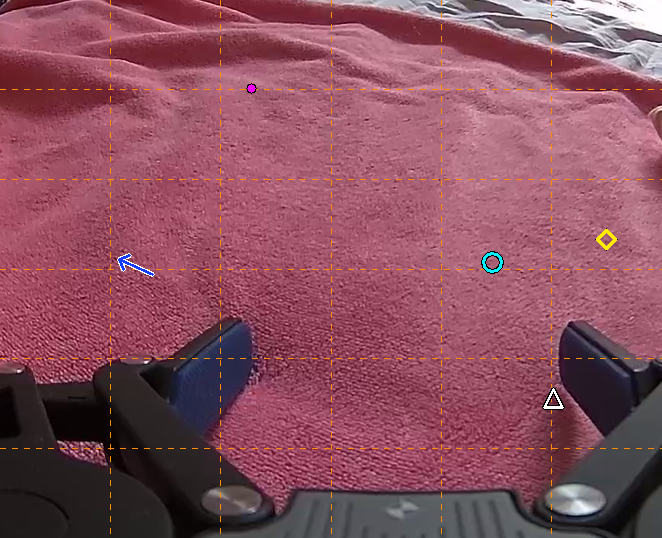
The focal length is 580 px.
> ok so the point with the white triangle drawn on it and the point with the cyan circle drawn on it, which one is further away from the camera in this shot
The point with the cyan circle drawn on it
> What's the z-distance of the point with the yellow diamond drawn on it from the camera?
About 204mm
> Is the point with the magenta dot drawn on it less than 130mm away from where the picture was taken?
No
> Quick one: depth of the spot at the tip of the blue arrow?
About 180mm
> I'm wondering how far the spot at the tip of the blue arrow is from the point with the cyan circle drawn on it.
About 124mm
